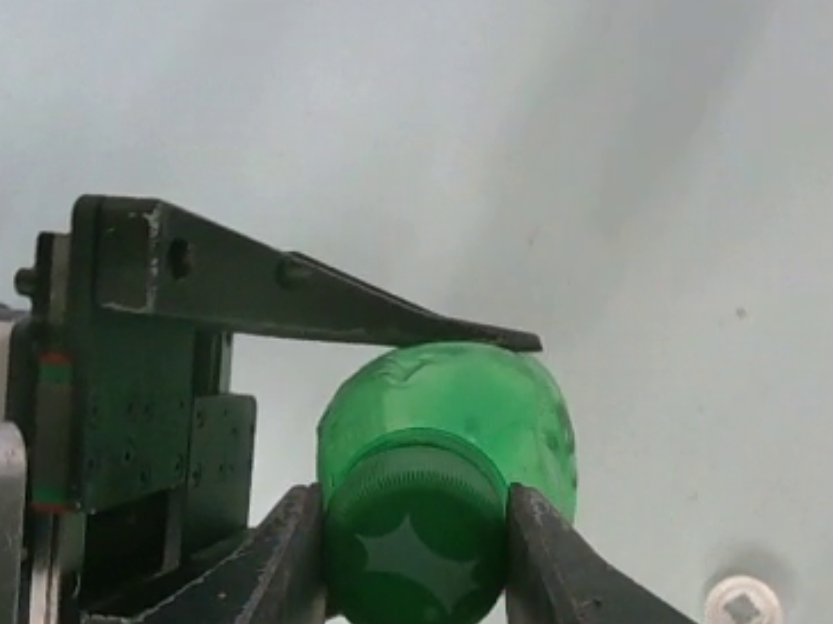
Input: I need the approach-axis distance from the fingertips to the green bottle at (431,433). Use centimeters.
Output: Still 0.9 centimeters.
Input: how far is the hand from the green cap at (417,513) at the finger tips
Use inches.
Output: It measures 0.6 inches.
